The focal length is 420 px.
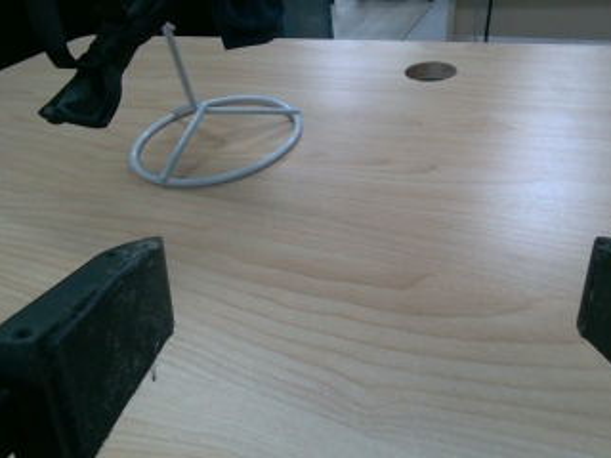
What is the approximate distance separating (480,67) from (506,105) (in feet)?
0.260

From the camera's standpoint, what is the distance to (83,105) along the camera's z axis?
218mm

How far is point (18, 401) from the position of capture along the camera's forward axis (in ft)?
0.193

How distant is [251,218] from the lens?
0.851ft

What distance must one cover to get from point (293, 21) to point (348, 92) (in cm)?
150.3

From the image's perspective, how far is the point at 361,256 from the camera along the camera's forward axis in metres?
0.221

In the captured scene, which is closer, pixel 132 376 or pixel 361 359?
pixel 132 376

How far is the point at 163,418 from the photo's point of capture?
17.2 cm

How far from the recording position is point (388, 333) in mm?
185

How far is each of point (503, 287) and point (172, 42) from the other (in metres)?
0.266

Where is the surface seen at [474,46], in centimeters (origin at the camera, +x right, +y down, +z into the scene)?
(17.4, -18.8, 41.1)

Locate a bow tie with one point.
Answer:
(94, 81)

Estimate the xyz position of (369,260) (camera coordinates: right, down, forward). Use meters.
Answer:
(0.034, 0.017, 0.219)

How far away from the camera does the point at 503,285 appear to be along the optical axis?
0.631ft

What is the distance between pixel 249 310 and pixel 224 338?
0.018 m

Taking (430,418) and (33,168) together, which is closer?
(430,418)

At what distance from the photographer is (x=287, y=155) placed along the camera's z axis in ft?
1.012
